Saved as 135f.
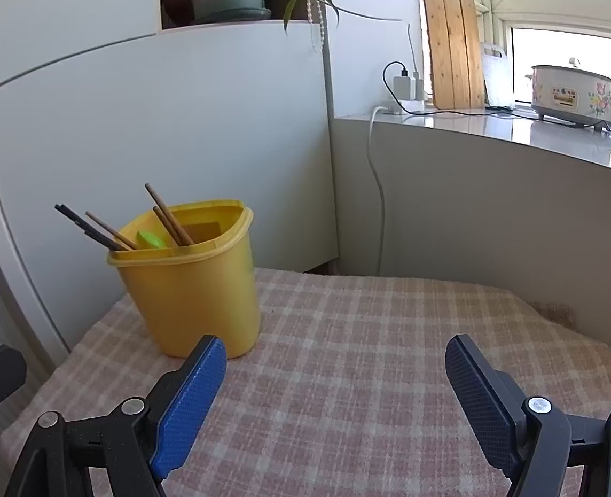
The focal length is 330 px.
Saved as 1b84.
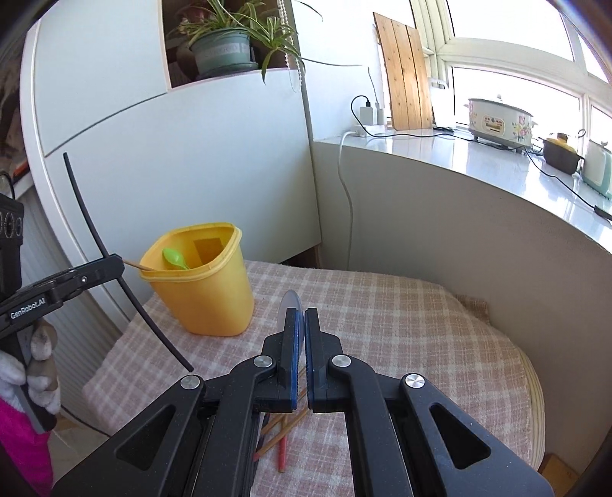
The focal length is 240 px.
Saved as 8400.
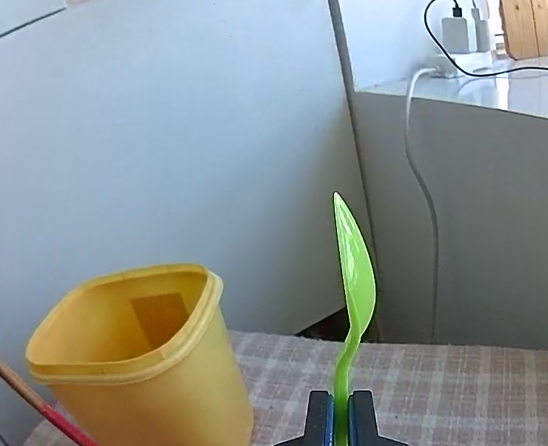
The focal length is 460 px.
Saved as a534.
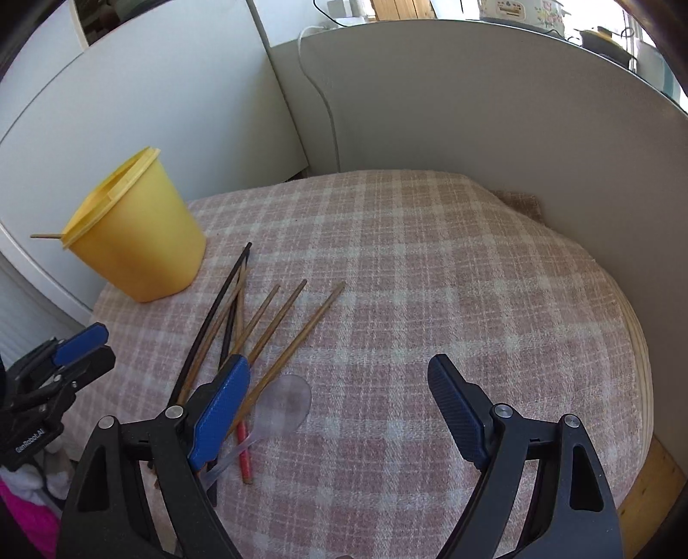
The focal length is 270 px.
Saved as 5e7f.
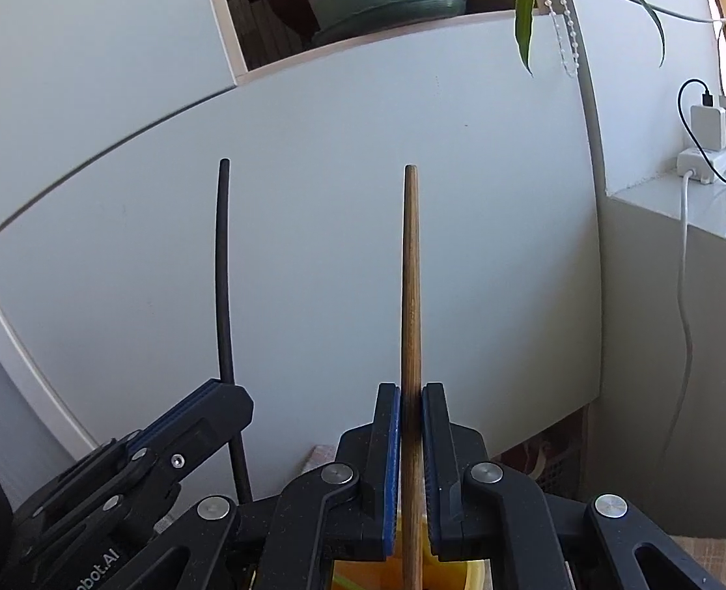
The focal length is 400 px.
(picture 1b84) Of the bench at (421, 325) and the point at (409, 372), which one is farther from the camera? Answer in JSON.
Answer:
{"answer": "bench at (421, 325)"}
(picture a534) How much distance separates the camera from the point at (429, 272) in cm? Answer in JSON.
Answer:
{"answer_cm": 20.5}
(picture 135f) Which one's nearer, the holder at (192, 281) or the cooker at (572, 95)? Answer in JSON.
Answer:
{"answer": "holder"}
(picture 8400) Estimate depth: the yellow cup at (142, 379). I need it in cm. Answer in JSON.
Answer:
{"answer_cm": 24.2}
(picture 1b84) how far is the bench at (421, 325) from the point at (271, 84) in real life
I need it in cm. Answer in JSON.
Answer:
{"answer_cm": 56.4}
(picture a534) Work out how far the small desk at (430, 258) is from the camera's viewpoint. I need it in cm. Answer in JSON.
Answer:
{"answer_cm": 21.3}
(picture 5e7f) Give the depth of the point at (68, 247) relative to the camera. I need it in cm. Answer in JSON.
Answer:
{"answer_cm": 27.9}
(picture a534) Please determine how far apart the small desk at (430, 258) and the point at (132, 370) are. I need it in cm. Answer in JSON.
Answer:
{"answer_cm": 32.6}
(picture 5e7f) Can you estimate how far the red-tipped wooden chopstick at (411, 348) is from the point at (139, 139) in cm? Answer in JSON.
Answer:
{"answer_cm": 27.6}
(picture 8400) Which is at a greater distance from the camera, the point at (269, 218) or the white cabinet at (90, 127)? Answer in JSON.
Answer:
{"answer": "point at (269, 218)"}
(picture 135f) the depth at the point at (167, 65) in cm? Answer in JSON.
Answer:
{"answer_cm": 42.5}
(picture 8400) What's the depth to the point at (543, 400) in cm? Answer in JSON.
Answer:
{"answer_cm": 29.0}
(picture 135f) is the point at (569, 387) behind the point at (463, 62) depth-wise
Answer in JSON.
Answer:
{"answer": false}
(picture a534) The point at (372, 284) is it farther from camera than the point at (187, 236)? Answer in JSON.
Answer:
{"answer": false}
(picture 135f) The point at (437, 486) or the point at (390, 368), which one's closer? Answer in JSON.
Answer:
{"answer": "point at (437, 486)"}
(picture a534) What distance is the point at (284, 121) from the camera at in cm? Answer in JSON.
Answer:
{"answer_cm": 49.6}
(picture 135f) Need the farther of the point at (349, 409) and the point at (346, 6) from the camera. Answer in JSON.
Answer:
{"answer": "point at (346, 6)"}
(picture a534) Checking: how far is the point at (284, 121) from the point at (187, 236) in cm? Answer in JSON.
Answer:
{"answer_cm": 39.6}
